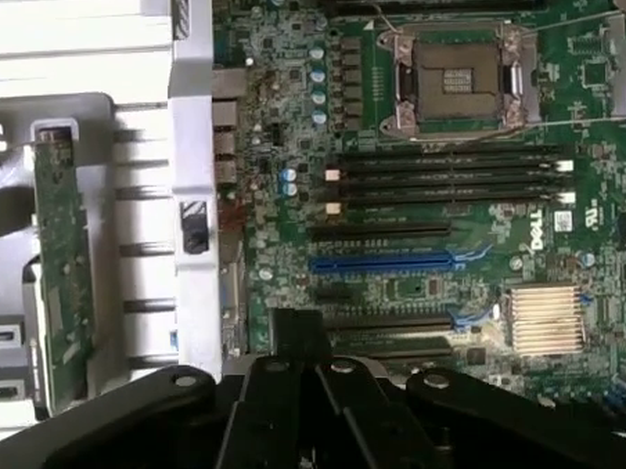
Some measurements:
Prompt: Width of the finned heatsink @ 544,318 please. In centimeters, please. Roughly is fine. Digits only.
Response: 4

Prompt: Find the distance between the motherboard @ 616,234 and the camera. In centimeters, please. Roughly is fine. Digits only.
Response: 36

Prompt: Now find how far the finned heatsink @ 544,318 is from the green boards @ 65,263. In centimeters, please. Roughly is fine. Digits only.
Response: 31

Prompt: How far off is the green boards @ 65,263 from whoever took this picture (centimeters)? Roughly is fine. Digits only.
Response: 32

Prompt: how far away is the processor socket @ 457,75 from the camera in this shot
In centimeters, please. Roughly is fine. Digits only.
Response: 35

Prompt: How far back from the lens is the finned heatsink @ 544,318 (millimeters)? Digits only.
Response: 353

